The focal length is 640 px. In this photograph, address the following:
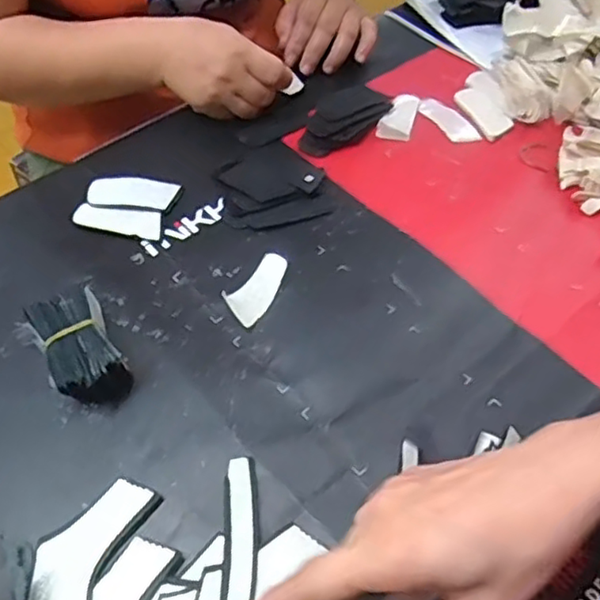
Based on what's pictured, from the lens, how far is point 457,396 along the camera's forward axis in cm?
40.5

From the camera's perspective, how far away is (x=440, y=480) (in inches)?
10.86

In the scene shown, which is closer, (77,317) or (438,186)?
(77,317)

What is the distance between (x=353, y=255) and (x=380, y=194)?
72mm

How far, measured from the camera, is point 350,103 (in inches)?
22.54

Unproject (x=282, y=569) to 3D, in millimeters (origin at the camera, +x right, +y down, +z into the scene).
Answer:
(-9, 141, 333)

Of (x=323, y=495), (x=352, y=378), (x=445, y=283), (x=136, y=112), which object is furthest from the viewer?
(x=136, y=112)

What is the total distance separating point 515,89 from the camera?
1.837 ft

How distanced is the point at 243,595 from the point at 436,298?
23.3 centimetres

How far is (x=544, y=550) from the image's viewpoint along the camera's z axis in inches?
9.99

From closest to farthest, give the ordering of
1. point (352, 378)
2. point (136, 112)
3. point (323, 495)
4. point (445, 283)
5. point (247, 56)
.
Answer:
point (323, 495) < point (352, 378) < point (445, 283) < point (247, 56) < point (136, 112)

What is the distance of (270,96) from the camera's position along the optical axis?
0.534m

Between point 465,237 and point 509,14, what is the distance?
24.3cm

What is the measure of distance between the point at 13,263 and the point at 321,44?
338 millimetres

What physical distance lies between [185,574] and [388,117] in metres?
0.407

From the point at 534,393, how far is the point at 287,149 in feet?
0.920

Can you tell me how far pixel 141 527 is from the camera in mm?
347

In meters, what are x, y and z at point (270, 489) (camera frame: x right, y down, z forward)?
(-0.017, 0.108, 0.364)

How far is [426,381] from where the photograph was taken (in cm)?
41.0

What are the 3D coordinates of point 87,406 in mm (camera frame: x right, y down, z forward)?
(-130, 65, 391)

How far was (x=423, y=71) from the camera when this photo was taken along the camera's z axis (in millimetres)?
622

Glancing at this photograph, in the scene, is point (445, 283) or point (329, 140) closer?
point (445, 283)

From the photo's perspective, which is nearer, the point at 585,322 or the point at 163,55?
the point at 585,322
